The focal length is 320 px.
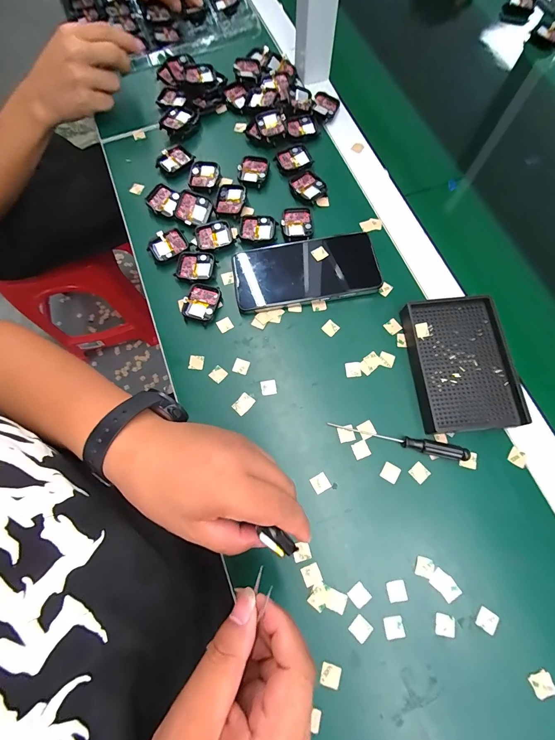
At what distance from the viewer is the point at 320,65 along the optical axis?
454 millimetres

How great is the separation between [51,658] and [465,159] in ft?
3.40

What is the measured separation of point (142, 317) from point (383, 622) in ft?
3.17

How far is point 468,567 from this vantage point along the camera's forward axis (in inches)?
11.31

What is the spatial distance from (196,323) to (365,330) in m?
0.19

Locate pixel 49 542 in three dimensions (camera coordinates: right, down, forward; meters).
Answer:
(-0.143, 0.108, 0.201)

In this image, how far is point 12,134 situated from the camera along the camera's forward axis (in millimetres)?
445

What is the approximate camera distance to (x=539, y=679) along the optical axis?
0.853ft

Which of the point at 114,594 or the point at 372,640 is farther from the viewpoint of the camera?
the point at 372,640

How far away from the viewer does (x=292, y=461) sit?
1.038 feet

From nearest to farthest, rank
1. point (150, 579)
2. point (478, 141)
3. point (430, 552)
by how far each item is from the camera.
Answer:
point (150, 579), point (430, 552), point (478, 141)

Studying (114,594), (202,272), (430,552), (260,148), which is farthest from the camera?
(260,148)

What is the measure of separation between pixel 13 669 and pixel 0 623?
26 mm

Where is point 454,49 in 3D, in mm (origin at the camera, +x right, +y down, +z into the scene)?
(689, -1246, 1253)

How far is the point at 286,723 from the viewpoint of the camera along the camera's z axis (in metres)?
0.16

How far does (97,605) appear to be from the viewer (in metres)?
0.22

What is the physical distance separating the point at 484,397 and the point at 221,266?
31.9 cm

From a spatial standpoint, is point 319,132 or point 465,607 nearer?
point 465,607

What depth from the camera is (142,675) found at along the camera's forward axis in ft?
0.75

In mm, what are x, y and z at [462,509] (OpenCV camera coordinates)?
(172, 130, 300)

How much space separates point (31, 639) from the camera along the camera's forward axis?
178 mm

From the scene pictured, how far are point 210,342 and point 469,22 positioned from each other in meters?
1.66

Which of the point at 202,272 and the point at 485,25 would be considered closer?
the point at 202,272
